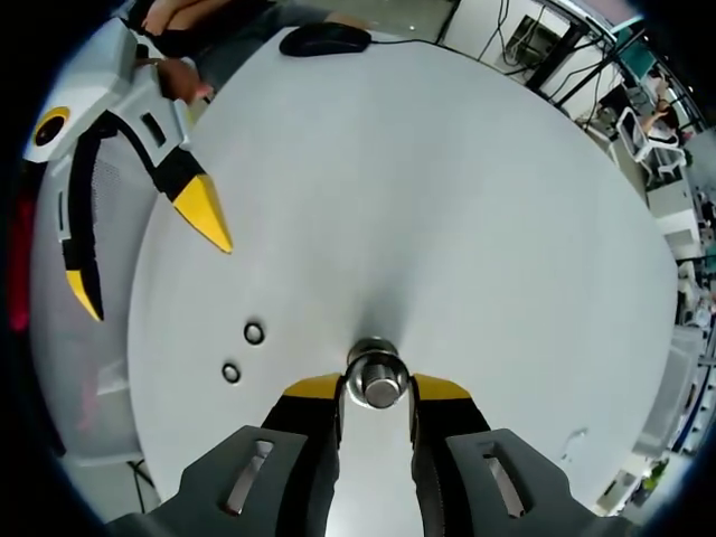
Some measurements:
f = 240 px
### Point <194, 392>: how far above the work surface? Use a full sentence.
Point <194, 392> is 0.0 centimeters above the work surface.

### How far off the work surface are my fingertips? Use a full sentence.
The tool tip's height over the work surface is 4.0 centimeters.

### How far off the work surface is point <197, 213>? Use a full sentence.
Relative to the work surface, the height of point <197, 213> is 6.7 centimeters.

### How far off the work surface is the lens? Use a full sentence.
The lens's height over the work surface is 17.0 centimeters.

